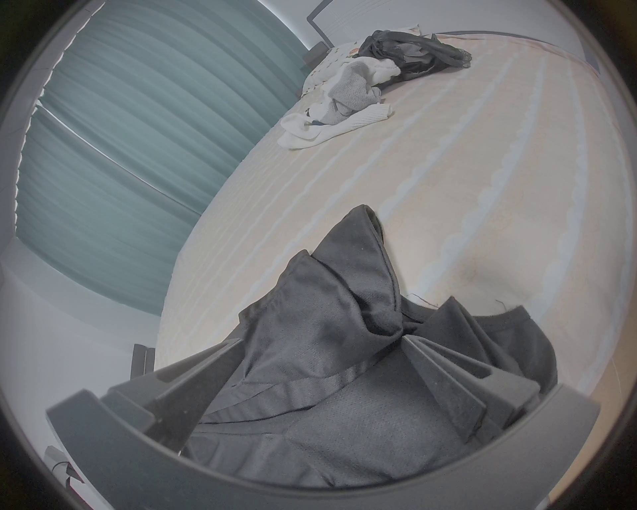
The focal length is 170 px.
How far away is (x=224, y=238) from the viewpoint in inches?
18.15

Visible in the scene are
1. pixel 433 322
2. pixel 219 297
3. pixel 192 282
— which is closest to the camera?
pixel 433 322

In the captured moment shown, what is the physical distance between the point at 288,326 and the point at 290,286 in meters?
0.04

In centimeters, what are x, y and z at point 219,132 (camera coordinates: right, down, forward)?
(-78.1, -96.8, 105.9)

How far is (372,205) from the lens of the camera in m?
0.18

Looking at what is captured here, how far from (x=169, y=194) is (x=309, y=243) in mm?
1623

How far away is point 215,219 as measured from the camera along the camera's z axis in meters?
0.67

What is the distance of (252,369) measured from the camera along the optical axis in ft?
0.53

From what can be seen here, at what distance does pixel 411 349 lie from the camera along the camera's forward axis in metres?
0.08

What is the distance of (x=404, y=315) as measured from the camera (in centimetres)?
11.5

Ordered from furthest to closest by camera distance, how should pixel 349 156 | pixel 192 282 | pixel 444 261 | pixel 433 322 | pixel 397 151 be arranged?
pixel 192 282 > pixel 349 156 > pixel 397 151 > pixel 444 261 > pixel 433 322

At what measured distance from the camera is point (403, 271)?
135 millimetres

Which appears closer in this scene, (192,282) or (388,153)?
(388,153)

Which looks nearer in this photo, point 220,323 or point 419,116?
point 419,116

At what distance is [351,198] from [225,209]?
1.956ft

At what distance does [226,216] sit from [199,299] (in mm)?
300

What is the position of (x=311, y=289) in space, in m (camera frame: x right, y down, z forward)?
(-0.007, 0.033, 0.167)

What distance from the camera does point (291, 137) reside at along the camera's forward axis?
365 mm

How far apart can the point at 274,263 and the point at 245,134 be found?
145.0 cm

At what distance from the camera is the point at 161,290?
1553 millimetres

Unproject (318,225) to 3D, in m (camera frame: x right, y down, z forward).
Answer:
(0.000, -0.039, 0.225)

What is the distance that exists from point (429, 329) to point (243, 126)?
1635 millimetres
